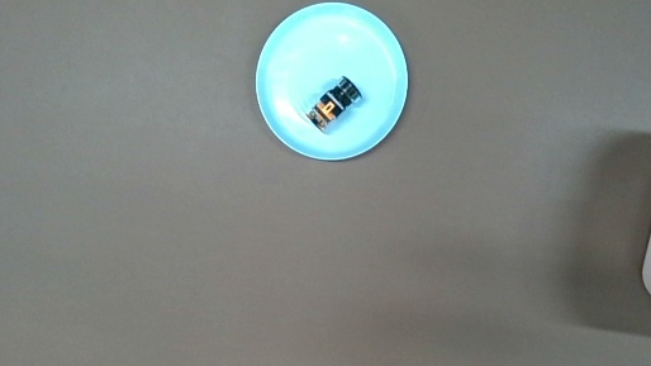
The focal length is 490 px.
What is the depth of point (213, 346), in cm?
68.2
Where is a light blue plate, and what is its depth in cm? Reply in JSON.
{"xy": [329, 42], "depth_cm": 60.3}
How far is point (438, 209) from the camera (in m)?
0.636
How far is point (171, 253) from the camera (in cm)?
66.3
